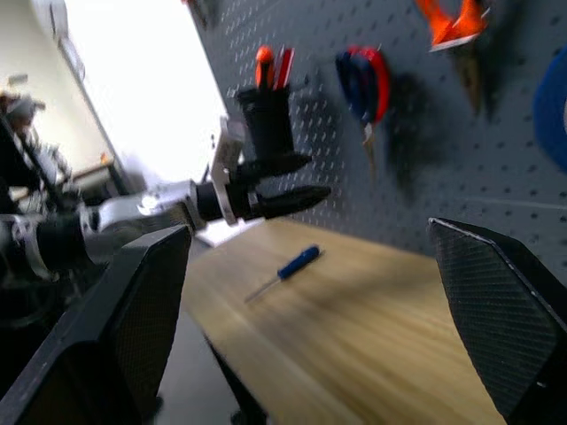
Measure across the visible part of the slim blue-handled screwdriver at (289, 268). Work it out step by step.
Physical size ~ 14.8 cm
Endpoints: (245, 301), (318, 248)
Size in the image = sqrt((318 - 245)**2 + (301 - 248)**2) = 90 px
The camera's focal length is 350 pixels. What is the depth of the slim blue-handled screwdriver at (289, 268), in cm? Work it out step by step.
Distance from the camera = focal length * physical size / size in the image = 350 * 14.8 / 90 = 57.6 cm
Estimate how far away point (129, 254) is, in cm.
7.5
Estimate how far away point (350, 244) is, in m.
0.582
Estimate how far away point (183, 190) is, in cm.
37.9
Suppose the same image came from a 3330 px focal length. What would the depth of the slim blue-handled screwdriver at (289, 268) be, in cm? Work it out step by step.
Distance from the camera = focal length * physical size / size in the image = 3330 * 14.8 / 90 = 547.6 cm
